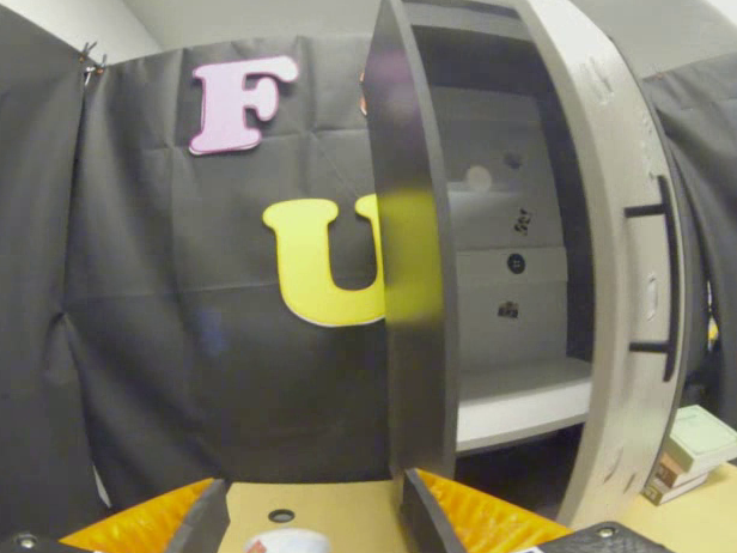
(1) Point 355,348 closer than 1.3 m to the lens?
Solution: yes
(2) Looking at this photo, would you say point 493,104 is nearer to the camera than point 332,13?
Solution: yes
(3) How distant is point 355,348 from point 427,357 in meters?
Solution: about 0.397 m
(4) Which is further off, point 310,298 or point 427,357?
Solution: point 310,298
